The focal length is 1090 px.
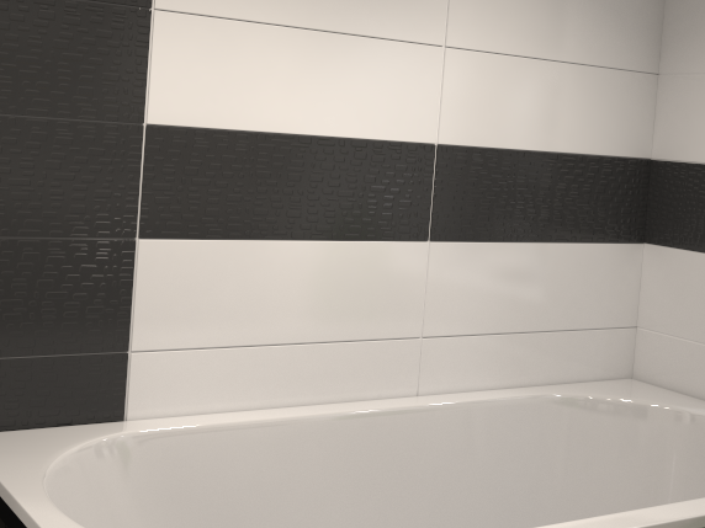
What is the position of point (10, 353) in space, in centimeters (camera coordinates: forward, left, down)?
(252, 79, 21)

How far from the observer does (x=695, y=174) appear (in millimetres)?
3470

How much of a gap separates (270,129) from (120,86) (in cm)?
43

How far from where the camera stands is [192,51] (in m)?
2.66

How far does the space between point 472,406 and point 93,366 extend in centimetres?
114

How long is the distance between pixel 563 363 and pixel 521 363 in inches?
7.1

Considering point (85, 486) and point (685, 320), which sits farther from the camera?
point (685, 320)

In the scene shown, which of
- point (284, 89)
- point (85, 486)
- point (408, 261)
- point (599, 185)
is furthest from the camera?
point (599, 185)

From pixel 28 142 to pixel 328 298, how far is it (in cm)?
93

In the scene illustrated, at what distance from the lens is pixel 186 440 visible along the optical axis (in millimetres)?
2707

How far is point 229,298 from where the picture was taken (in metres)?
2.82

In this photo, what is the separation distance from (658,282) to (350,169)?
1226mm

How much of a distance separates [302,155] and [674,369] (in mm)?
1481

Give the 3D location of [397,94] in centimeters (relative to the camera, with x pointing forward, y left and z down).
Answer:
(302, -13, -47)

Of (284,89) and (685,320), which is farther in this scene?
(685,320)

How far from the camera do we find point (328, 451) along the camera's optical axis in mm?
2938

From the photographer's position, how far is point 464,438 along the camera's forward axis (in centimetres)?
320

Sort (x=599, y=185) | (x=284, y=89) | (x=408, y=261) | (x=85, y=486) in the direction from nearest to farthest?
1. (x=85, y=486)
2. (x=284, y=89)
3. (x=408, y=261)
4. (x=599, y=185)

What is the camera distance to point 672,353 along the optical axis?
11.7 ft

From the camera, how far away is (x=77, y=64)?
8.22 feet

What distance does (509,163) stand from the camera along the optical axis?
10.8ft

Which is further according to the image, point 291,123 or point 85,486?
point 291,123

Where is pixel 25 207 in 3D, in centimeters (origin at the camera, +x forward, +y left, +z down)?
(249, 75, -13)
